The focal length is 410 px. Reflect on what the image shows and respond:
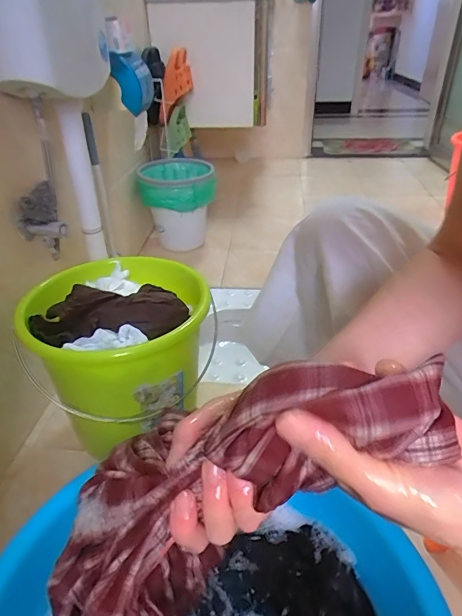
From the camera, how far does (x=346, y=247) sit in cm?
47.9

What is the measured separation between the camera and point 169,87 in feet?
4.674

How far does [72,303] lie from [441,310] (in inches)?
21.45

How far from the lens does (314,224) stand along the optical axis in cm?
50.8

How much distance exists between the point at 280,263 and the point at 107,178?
76.1 centimetres

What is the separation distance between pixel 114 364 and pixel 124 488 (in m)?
0.336

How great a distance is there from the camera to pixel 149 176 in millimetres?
1388

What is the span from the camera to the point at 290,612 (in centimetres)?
50.5

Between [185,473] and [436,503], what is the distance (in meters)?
0.136

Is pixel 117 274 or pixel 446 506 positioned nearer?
pixel 446 506

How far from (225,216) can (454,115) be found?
4.546 ft

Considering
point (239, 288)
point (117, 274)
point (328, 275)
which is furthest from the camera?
point (239, 288)

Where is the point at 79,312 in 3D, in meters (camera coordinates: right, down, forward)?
(-0.248, 0.008, 0.671)

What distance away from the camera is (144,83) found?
3.740ft

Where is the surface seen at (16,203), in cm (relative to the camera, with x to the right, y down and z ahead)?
(-37.5, -18.3, 71.8)

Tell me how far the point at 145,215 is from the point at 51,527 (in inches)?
45.14

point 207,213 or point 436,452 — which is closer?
point 436,452

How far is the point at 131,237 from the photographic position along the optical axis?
4.622 feet

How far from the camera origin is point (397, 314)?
0.346 meters

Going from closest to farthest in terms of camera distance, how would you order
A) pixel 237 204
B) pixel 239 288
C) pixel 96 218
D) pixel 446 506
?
pixel 446 506, pixel 96 218, pixel 239 288, pixel 237 204

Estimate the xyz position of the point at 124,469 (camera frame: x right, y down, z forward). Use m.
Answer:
(-0.071, 0.108, 0.274)

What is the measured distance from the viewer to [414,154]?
2391 millimetres

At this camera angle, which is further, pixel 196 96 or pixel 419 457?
pixel 196 96
